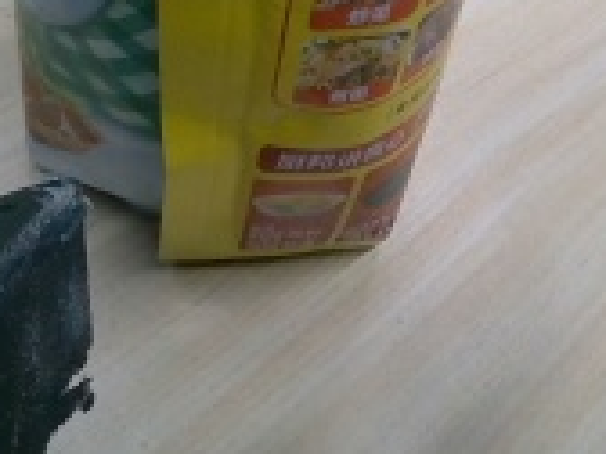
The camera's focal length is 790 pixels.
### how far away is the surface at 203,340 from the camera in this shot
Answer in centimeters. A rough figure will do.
About 15 cm from the camera.

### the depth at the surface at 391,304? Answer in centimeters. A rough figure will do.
Close to 16 cm.

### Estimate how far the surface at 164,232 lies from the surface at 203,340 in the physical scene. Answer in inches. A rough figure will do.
Best guess: 1 in.

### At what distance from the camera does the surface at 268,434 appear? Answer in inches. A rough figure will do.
6 in, roughly.

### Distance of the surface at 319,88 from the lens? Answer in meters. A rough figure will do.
Around 0.12 m.

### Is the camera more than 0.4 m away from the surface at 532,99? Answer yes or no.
No.

